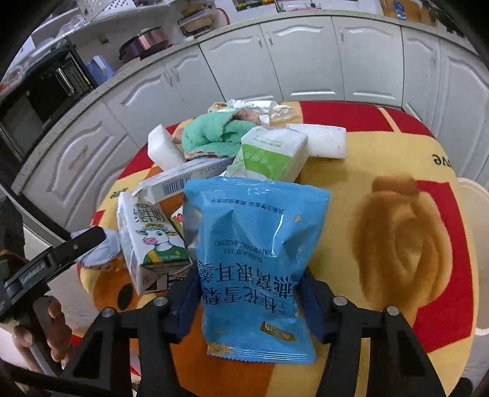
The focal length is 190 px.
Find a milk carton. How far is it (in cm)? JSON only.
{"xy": [153, 241], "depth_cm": 13.3}
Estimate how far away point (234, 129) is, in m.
0.175
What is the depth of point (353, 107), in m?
0.219
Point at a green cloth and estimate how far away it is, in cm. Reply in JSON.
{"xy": [214, 134], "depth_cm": 18.7}
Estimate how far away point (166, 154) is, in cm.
21.0
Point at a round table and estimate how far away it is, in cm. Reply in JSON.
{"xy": [406, 244], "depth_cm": 10.8}
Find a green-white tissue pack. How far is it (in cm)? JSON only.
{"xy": [272, 153], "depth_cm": 13.3}
